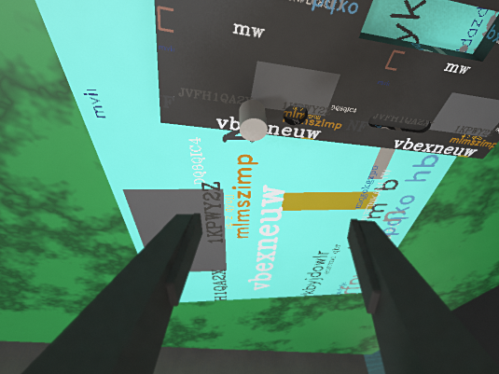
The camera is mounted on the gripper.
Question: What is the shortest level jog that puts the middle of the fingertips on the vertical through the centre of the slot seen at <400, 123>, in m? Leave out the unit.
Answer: 0.087

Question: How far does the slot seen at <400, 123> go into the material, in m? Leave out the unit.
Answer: 0.003

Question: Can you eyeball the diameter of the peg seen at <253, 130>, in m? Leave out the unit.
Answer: 0.014

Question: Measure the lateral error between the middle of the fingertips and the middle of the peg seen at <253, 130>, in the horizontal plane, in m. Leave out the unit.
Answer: 0.009

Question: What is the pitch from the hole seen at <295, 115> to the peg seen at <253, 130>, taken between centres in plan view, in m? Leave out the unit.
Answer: 0.025

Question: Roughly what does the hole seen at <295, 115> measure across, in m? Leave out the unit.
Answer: 0.014

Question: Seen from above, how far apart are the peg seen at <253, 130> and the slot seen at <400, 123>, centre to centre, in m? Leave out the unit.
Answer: 0.090

